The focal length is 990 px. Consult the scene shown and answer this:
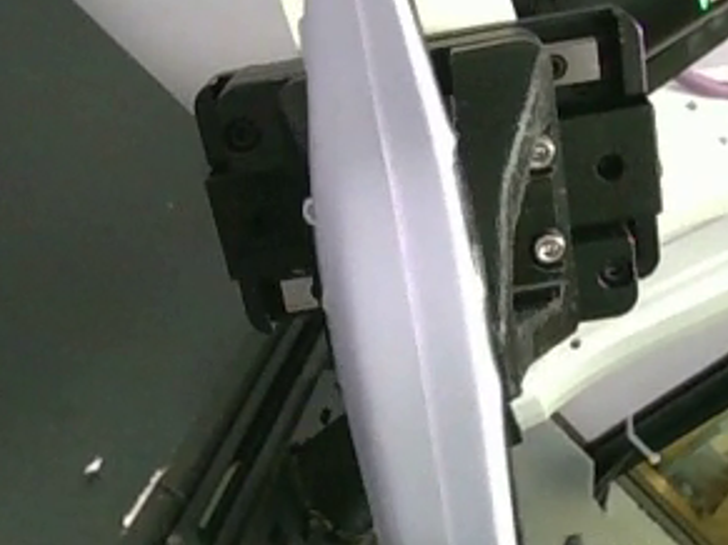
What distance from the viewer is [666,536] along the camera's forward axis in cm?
89.7

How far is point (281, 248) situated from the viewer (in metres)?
0.231

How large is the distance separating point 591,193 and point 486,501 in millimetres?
153

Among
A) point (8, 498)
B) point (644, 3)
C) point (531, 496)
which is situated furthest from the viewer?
point (531, 496)

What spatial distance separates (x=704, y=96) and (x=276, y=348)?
342 millimetres

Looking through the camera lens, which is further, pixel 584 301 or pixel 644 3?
pixel 644 3

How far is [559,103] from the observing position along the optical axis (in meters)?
0.222

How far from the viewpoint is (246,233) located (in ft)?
0.750

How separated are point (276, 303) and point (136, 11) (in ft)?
1.993

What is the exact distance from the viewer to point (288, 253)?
23.2 centimetres

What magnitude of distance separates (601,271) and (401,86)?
144 millimetres

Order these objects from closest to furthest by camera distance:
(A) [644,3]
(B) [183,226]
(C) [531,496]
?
(A) [644,3] < (B) [183,226] < (C) [531,496]

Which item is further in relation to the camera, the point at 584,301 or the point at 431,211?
the point at 584,301

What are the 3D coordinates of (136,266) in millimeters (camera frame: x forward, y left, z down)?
(596, 137, -4)

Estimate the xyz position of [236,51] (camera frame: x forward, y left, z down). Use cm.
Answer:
(78.4, 10.1, -17.7)

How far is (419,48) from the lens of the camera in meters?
0.098

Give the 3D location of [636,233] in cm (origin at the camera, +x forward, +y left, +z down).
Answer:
(22.7, -6.3, -0.9)

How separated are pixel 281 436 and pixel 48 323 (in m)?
0.151

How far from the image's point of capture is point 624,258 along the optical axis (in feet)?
0.731

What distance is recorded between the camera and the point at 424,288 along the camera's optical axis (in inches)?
3.05

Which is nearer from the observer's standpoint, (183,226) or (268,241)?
(268,241)

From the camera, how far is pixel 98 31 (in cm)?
72.6
